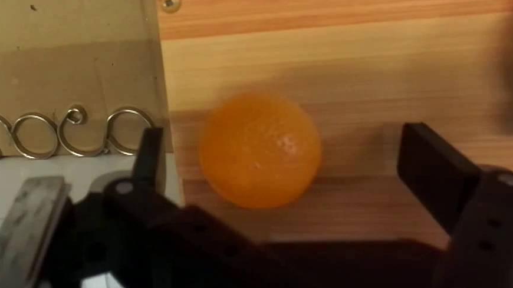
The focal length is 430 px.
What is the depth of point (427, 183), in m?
0.14
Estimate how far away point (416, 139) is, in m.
0.15
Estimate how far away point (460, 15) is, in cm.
15.4
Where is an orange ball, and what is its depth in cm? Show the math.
Pixel: (259, 148)
Endpoints: (199, 150), (321, 150)
Apparent size = 321 - 199 = 122 px
True size ≈ 4.4 cm
Distance from the camera = focal length * true size / apparent size = 430 * 4.4 / 122 = 15.5 cm
